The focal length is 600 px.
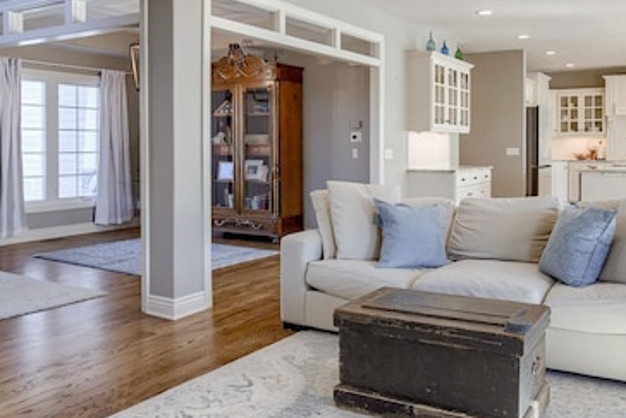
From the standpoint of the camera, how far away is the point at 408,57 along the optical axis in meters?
6.68

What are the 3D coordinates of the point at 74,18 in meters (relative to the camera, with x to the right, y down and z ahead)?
(-1.73, -1.42, 4.65)

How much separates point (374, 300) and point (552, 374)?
3.36ft

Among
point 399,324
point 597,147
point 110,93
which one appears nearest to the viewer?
point 399,324

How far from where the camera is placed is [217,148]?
7667 millimetres

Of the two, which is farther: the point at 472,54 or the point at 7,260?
the point at 472,54

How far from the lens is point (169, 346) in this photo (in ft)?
12.0

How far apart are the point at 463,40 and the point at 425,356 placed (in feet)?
19.8

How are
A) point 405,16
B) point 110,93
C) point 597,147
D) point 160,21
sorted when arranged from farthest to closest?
point 597,147 → point 110,93 → point 405,16 → point 160,21

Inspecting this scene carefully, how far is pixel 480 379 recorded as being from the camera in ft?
7.48

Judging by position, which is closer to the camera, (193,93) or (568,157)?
(193,93)

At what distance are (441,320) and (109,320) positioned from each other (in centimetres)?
262

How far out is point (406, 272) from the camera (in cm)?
342

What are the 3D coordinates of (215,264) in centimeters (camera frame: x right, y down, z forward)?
(-90, 51, 596)

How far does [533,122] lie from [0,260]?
7.10m

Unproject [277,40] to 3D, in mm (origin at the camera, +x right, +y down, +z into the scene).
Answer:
(-267, -1335, 4746)

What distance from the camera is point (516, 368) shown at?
2.19m

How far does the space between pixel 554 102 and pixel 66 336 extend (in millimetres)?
9325

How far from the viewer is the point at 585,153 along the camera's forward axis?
10548mm

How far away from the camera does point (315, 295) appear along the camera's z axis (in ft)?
12.1

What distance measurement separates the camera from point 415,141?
23.3ft

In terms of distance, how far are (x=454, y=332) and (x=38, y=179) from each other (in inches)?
268

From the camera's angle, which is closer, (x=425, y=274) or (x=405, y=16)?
(x=425, y=274)
